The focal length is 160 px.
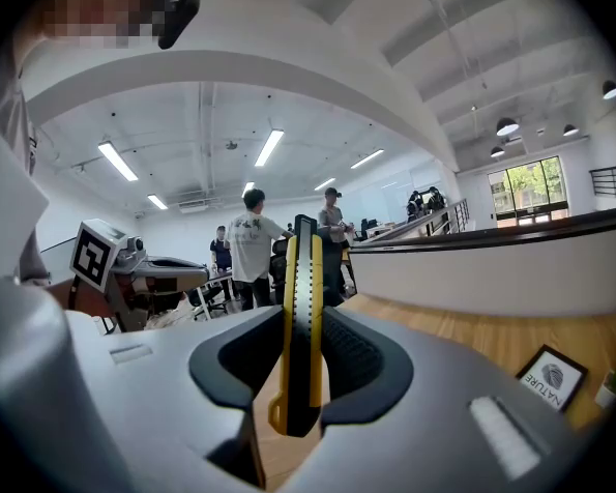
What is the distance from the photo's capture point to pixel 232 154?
346.5 centimetres

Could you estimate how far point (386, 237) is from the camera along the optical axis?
1.13m

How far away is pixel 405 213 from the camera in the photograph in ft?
14.99

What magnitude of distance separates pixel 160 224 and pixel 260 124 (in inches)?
192.21

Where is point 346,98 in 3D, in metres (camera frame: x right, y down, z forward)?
(0.328, -1.228, 0.983)

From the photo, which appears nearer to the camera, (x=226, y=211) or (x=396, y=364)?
(x=396, y=364)

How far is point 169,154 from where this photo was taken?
2431mm

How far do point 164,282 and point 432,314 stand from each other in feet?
2.53

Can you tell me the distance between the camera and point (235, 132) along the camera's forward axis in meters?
2.72

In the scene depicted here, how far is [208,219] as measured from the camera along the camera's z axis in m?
5.16

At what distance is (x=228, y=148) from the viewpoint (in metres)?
2.18

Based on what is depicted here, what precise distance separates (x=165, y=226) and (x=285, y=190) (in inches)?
188.83

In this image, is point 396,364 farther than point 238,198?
No

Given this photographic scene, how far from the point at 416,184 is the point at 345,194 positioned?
2.85m

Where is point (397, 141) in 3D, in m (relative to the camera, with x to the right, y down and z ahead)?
(2.902, -3.353, 4.059)

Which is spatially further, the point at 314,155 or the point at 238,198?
the point at 238,198

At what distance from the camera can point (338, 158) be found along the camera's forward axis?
17.242ft

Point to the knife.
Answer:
[299,306]
